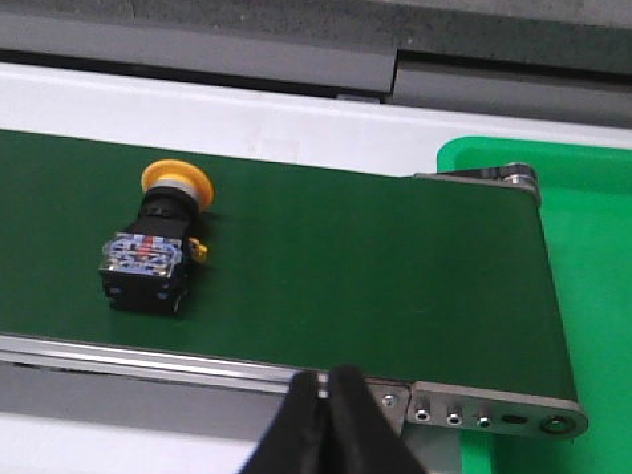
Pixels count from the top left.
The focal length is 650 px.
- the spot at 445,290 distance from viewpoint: 0.339 m
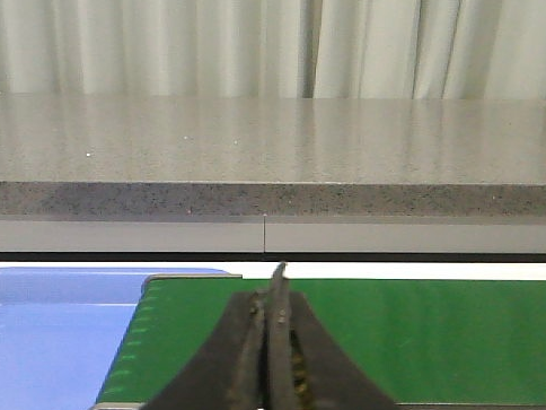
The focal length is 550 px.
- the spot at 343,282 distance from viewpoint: 0.443 m
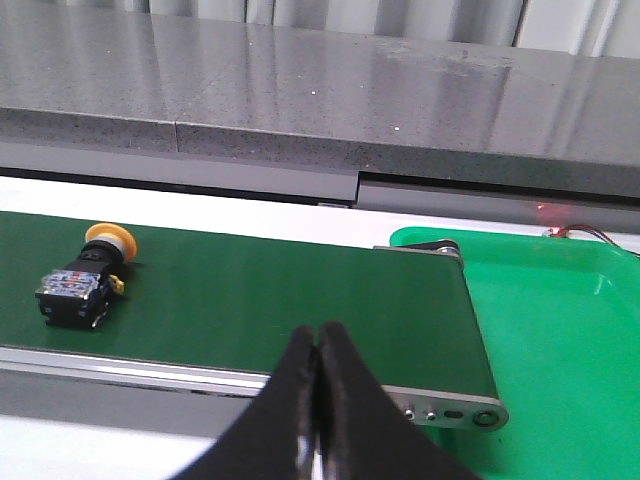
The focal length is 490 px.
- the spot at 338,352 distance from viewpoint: 0.096 m
